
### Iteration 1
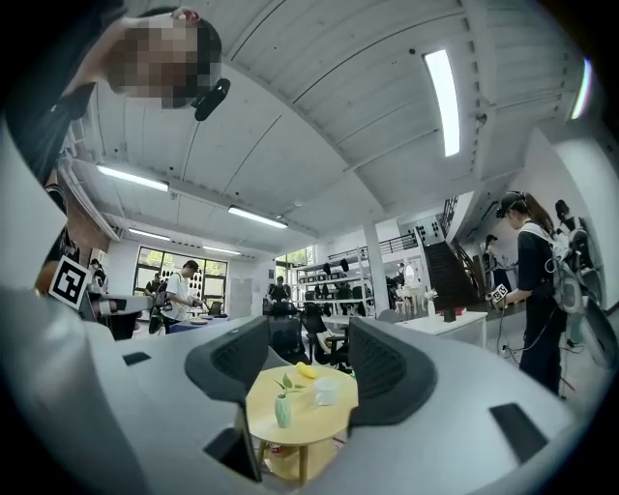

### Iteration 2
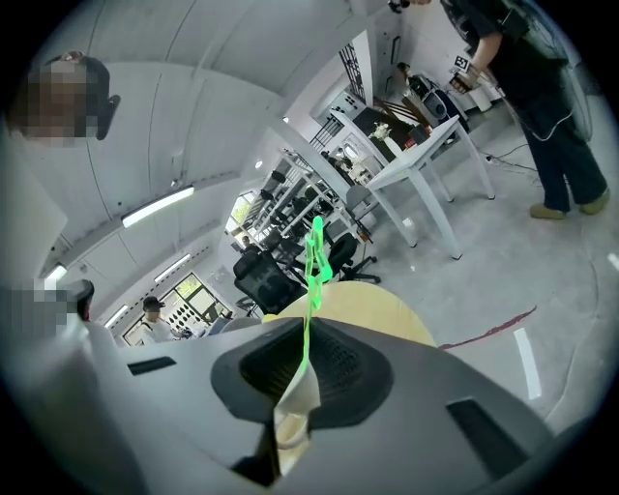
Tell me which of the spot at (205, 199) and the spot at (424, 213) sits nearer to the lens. the spot at (424, 213)
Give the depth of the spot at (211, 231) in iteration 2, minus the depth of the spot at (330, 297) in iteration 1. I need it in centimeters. 80 centimeters
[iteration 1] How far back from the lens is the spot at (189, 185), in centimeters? approximately 192 centimeters
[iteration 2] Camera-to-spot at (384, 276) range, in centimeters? approximately 134 centimeters
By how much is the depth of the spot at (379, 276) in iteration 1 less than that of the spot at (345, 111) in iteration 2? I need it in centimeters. 317 centimeters
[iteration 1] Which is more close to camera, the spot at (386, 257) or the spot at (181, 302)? the spot at (181, 302)
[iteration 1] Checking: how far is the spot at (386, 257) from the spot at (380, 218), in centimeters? approximately 580 centimeters
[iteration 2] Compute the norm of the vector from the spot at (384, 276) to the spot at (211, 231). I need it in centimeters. approximately 463 centimeters
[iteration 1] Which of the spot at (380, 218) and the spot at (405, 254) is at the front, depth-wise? the spot at (380, 218)
